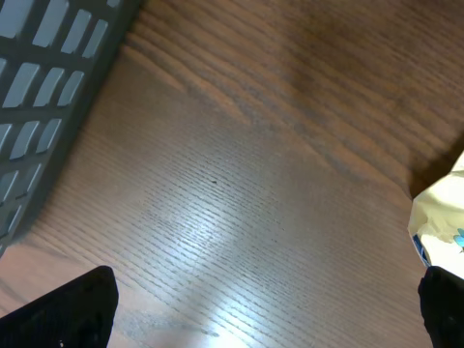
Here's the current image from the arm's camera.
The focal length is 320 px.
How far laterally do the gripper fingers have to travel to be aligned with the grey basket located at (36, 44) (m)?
0.111 metres to the left, approximately.
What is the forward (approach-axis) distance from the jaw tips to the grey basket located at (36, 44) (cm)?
About 9.3 centimetres.
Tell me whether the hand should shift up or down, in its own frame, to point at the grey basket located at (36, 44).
Move the gripper up.
